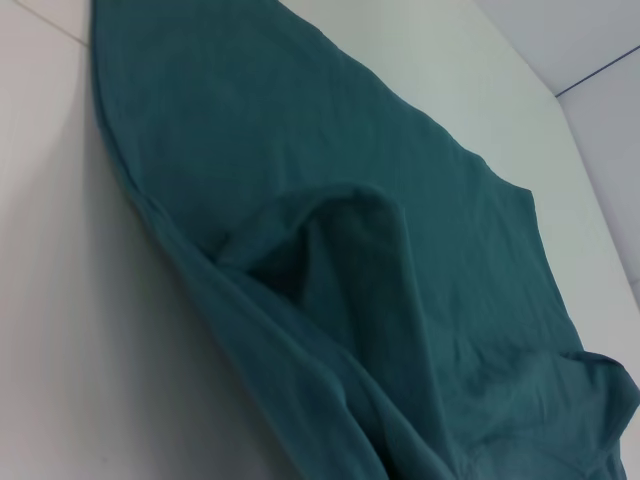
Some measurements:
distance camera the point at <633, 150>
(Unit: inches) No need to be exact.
39 inches
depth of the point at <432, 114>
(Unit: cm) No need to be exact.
59 centimeters
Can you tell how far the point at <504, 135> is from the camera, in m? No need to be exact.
0.75 meters
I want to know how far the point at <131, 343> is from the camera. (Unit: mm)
233 millimeters
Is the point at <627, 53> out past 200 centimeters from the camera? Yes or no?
no
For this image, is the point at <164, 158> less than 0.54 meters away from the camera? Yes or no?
yes
